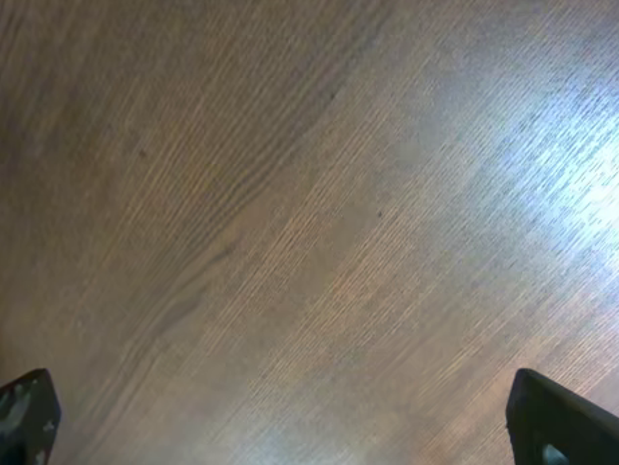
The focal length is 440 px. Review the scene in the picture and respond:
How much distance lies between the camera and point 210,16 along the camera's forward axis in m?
0.242

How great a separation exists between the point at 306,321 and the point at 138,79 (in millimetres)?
192

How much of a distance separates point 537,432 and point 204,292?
0.803 ft

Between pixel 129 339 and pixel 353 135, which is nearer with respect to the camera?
pixel 353 135

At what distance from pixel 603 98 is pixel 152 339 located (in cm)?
33.3

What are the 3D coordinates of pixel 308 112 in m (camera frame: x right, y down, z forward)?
(-0.001, -0.072, 0.262)

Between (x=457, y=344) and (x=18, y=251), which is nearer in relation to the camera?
(x=18, y=251)

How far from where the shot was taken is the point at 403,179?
0.916ft

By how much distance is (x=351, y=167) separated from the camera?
27.5cm

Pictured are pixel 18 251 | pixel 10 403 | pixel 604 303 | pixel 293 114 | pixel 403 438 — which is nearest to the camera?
pixel 10 403

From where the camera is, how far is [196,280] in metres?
0.297

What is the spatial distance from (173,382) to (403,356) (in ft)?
0.570

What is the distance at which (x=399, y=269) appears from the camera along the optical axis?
30.0 centimetres

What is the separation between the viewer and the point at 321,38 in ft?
0.816

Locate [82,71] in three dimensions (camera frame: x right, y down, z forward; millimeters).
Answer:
(-134, -95, 248)

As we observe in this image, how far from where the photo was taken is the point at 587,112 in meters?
0.269

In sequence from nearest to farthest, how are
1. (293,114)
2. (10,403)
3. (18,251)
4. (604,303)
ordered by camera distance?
(10,403)
(293,114)
(18,251)
(604,303)

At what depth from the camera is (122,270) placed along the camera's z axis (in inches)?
11.53

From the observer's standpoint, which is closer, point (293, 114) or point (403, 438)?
point (293, 114)

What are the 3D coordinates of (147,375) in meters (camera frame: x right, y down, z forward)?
(-0.123, 0.108, 0.323)

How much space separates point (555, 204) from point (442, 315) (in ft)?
0.339

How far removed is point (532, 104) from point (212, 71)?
0.627ft

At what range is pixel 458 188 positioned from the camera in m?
0.283
